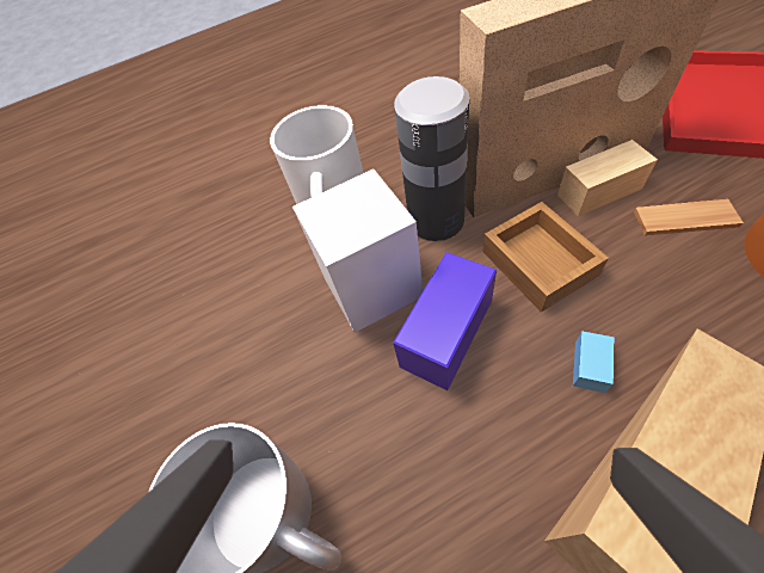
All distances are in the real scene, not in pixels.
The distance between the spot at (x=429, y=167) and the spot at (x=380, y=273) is 8.9 cm.
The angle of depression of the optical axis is 56°.
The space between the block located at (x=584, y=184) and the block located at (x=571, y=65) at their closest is 0.4 cm.
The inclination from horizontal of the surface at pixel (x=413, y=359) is 90°.
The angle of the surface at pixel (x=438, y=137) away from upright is 0°.
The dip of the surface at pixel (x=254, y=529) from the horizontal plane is 0°.
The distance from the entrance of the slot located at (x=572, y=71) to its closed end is 1.0 cm.
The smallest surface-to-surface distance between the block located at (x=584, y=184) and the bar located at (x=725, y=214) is 1.9 cm.
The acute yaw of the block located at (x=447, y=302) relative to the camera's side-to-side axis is 60°.
